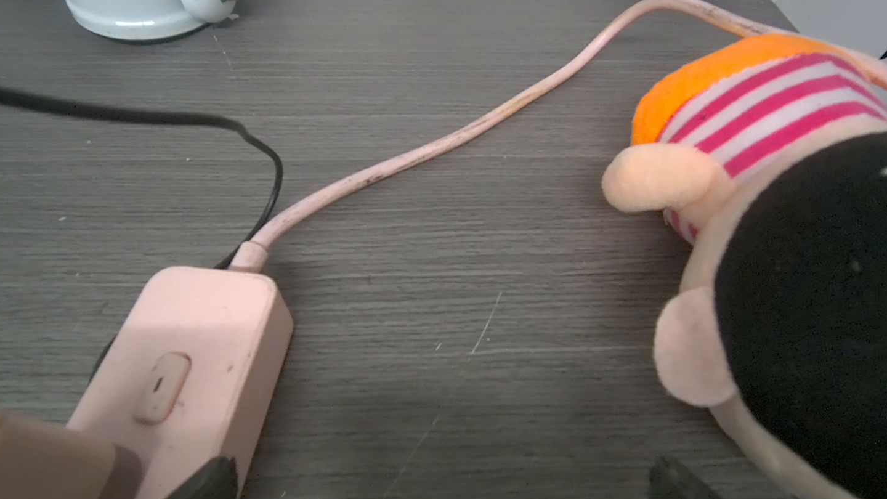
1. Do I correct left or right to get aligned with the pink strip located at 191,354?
left
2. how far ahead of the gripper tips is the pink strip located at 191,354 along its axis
1.3 in
